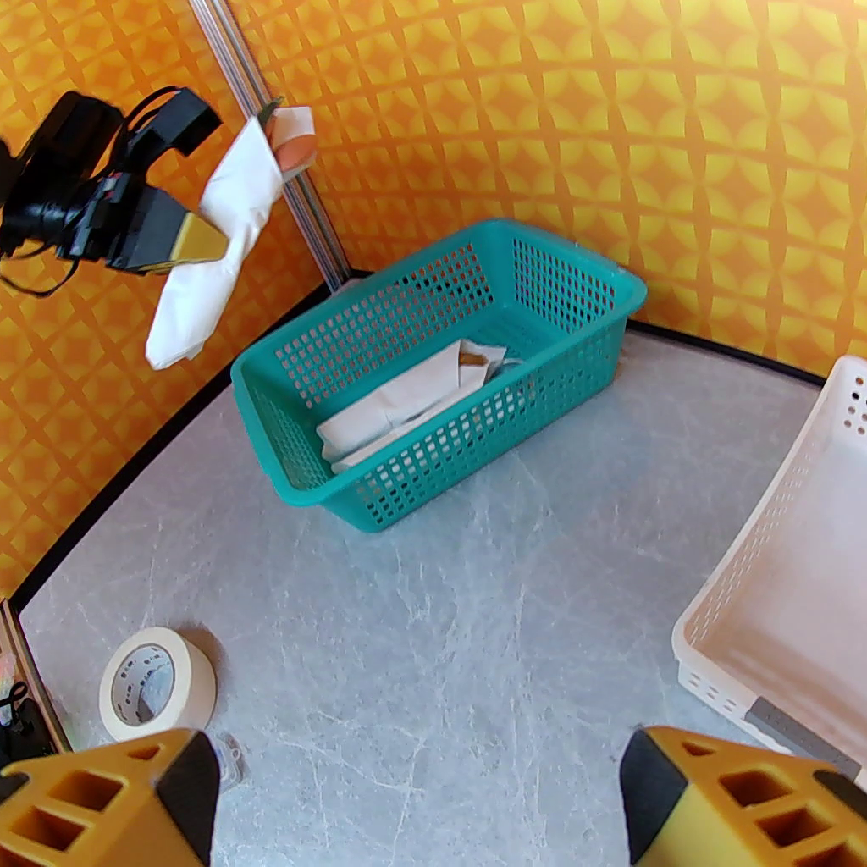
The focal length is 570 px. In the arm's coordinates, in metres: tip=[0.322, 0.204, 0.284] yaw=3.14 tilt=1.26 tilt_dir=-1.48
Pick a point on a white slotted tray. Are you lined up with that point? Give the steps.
White slotted tray: at (756, 517)
Spot straight below the gripper: (543, 849)
Offset right in the picture ≈ 0.161 m
Offset up in the picture ≈ 0.154 m
Picture right, in the arm's axes = (cos(yaw), sin(yaw)) = (cos(3.14), sin(3.14)) = (-1.000, 0.002)
Picture up, in the arm's axes = (-sin(yaw), cos(yaw)) = (-0.002, -1.000)
Move = offset right · picture right + offset up · picture up = 0.161 · (-1.000, 0.002) + 0.154 · (-0.002, -1.000) = (-0.161, -0.154) m
Target = tip + move = (0.322, 0.204) + (-0.161, -0.154) = (0.161, 0.050) m
Length of the move = √((-0.161)² + (-0.154)²) = 0.223 m
Lined up (within 0.02 m)? 0.223 ≥ 0.02, so no
